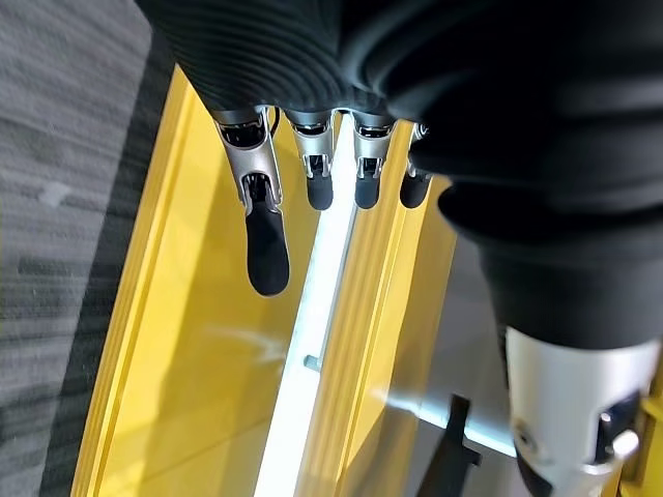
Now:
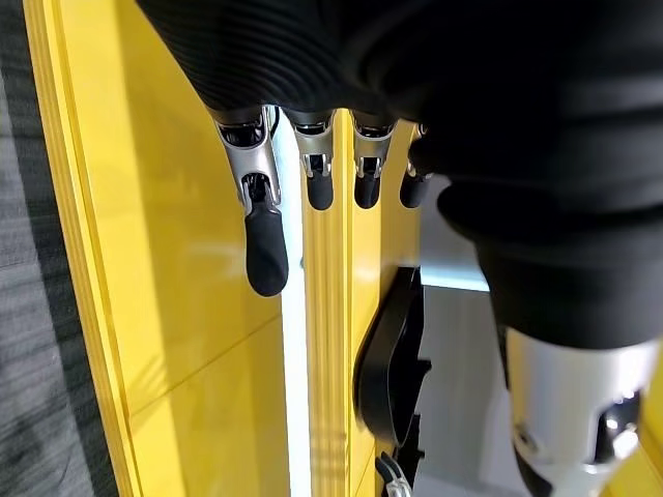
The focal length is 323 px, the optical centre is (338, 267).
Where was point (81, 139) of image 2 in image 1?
[164, 235]
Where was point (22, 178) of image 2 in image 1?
[98, 245]
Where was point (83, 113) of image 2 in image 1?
[173, 216]
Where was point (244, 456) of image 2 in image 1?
out of view
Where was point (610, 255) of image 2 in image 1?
on the gripper
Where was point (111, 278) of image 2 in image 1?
[138, 353]
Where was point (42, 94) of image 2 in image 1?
[148, 196]
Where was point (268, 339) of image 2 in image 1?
[252, 441]
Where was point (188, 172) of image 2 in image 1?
[235, 270]
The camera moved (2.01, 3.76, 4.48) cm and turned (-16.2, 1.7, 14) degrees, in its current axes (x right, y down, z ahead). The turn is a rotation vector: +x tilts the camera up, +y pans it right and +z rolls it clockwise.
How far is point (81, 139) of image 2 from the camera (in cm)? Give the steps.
Match in image 1: (164, 235)
Lens distortion: small
Without the rotation = (164, 235) rotated by (16.2, -1.7, -14) degrees = (128, 186)
Parallax in x = 128 - 81 = 47 px
Pixels from centre = 128 - 338 = -210 px
Depth = (focal length · move right - pixels from centre · move ahead) / parallax = (323 · 2.01 - (-210) · 4.48) / 47 = (649.23 - (-940.8)) / 47 = 1590.03 / 47 = 33.8 cm
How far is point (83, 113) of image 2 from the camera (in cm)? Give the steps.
Match in image 1: (173, 216)
Lens distortion: small
Without the rotation = (173, 216) rotated by (16.2, -1.7, -14) degrees = (129, 163)
Parallax in y = 163 - 113 = 50 px
Pixels from centre = 163 - 267 = -104 px
Depth = (focal length · move down - pixels from centre · move ahead) / parallax = (323 · 3.76 - (-104) · 4.48) / 50 = (1214.48 - (-465.92)) / 50 = 1680.4 / 50 = 33.6 cm
